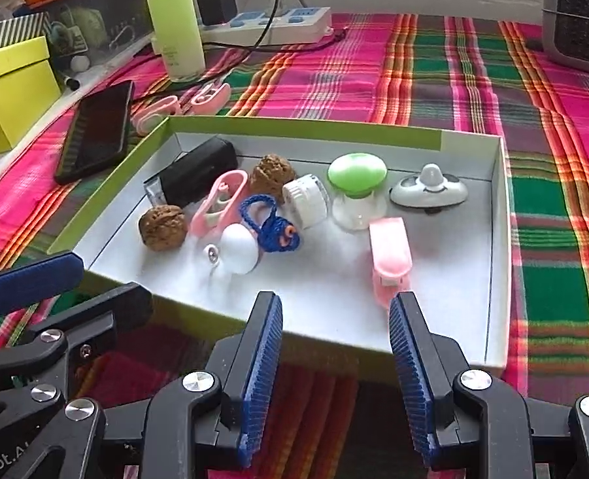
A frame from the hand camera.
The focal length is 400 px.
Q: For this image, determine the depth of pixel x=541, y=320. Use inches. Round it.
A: 7 inches
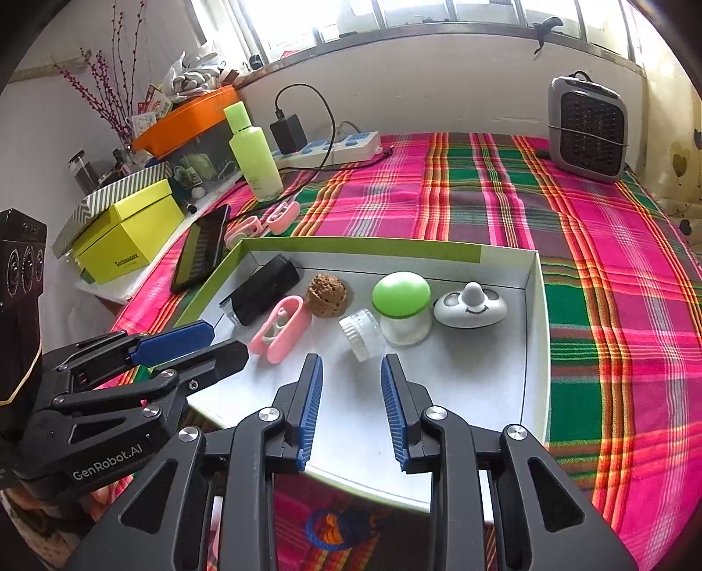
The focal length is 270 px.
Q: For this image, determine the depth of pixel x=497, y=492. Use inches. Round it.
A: 2 inches
